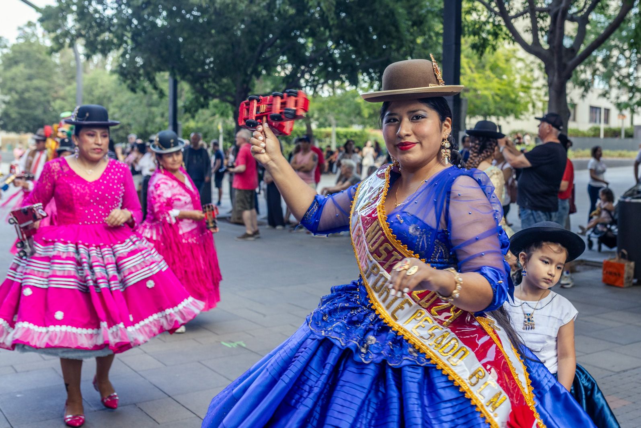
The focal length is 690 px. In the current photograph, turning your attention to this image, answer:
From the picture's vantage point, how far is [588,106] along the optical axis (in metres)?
55.2

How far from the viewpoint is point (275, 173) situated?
2631 millimetres

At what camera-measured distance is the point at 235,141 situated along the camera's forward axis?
1361 centimetres

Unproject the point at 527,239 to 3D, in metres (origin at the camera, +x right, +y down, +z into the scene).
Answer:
(1.01, 0.12, 3.38)

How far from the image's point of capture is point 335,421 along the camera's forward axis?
2092mm

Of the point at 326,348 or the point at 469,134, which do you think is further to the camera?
the point at 469,134

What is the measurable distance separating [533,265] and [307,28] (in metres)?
11.4

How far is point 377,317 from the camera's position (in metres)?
2.35

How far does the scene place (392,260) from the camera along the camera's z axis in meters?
2.33

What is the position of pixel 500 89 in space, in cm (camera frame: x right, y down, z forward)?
(796, -550, 3073)

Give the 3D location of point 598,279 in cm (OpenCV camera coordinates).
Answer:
(357, 84, 893)

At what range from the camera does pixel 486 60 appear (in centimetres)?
3052

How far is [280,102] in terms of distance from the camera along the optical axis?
254 cm

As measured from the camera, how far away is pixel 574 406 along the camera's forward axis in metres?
2.42

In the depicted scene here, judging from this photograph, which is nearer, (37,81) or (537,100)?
(537,100)

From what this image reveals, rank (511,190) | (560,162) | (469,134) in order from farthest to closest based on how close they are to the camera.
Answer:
(511,190) > (560,162) > (469,134)

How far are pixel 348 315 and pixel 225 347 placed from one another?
361cm

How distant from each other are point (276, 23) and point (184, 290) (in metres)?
9.88

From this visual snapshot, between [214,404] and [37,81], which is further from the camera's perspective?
[37,81]

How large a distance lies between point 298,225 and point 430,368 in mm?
10897

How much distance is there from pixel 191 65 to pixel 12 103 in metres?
44.7

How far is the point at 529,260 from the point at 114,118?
38.8 metres

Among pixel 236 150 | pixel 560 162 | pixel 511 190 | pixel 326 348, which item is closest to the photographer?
pixel 326 348
